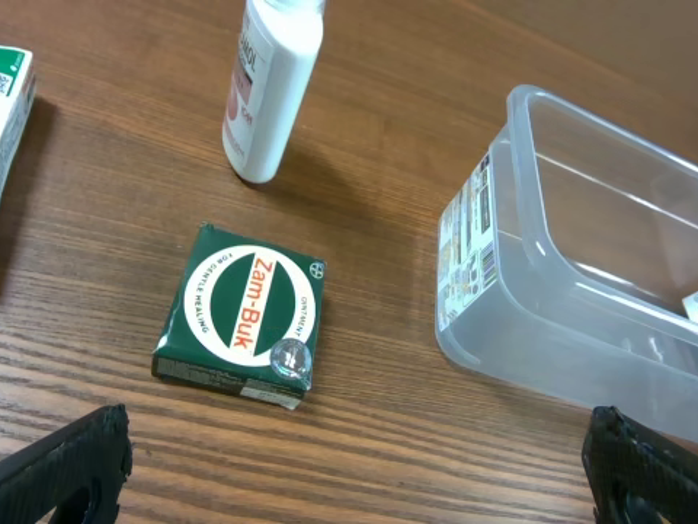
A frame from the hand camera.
1. Where is the printed label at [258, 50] located with respect to the camera? Answer as x, y, z in centimetres, with axes x forward, y left, z up.
(20.5, 4.5, 9.3)
2. If the gripper had to move its fingertip point to the small white bottle, what x, y, z displacement in centimetres along the camera axes (x forward, y left, z up) would that be?
(12.7, 4.7, 11.2)
